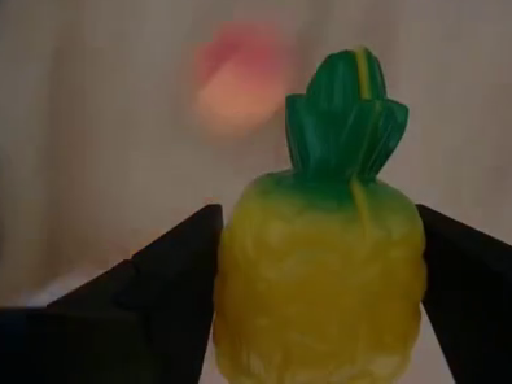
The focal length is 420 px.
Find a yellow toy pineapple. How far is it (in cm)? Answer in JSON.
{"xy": [322, 274], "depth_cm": 8.0}
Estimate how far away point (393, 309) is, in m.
0.082
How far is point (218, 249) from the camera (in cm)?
9.4
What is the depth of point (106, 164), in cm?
23.0
